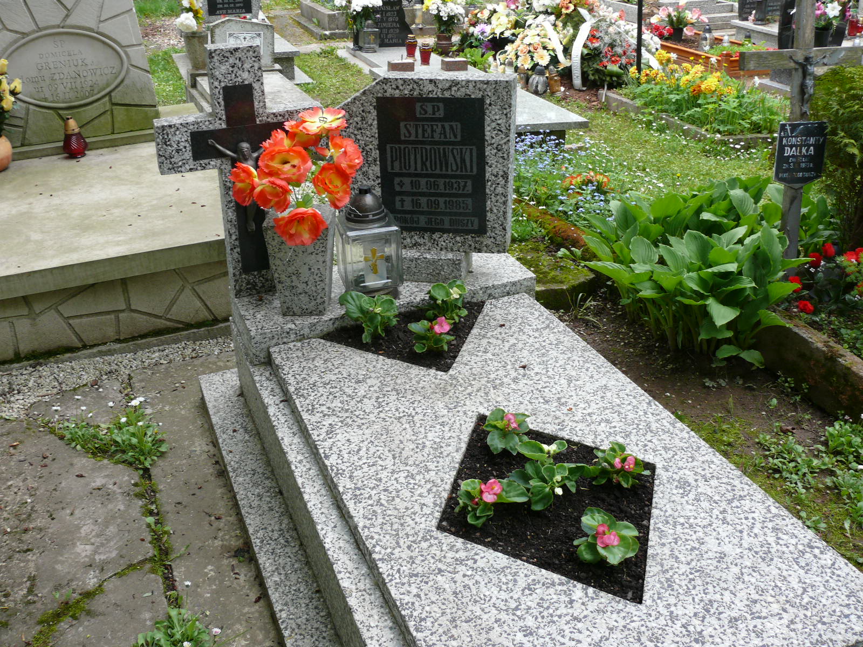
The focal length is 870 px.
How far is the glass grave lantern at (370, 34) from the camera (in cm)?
753.5
